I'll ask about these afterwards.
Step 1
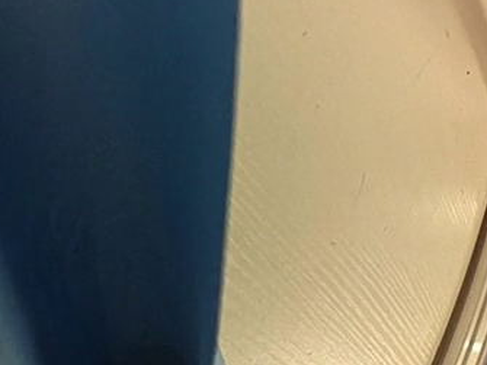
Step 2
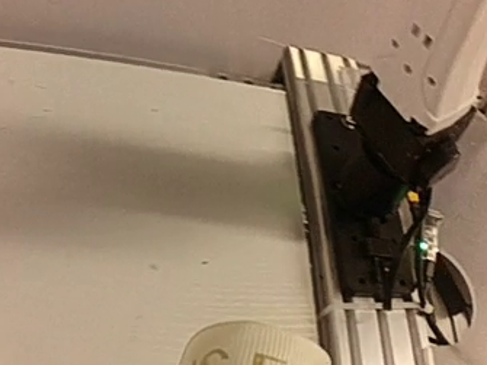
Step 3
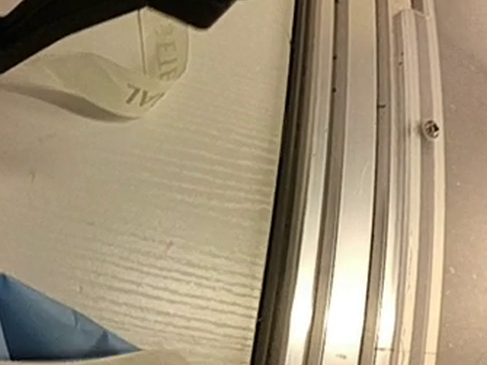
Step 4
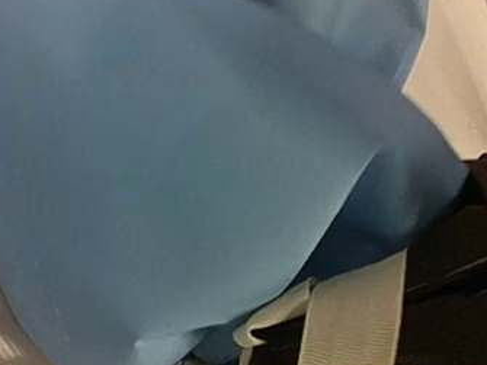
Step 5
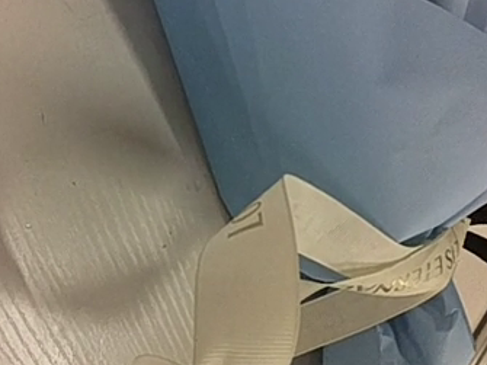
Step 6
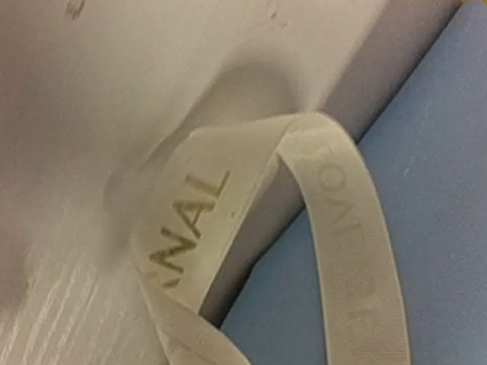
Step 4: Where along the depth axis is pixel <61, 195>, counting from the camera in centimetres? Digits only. 12.8
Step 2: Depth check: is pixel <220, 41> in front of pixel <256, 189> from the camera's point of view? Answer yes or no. No
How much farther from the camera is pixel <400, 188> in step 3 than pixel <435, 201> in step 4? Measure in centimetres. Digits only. 11.4
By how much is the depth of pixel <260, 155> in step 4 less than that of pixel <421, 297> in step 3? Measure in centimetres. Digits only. 11.9
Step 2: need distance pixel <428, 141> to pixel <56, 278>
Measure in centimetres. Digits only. 27.9
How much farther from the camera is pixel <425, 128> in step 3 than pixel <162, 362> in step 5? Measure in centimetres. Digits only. 5.6
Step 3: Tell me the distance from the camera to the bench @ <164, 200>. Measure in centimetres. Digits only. 21.5
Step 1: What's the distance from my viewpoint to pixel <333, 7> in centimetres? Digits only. 21.7
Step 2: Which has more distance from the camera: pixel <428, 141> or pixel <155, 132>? pixel <155, 132>
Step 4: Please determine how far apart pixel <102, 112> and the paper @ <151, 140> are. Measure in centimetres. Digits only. 1.5
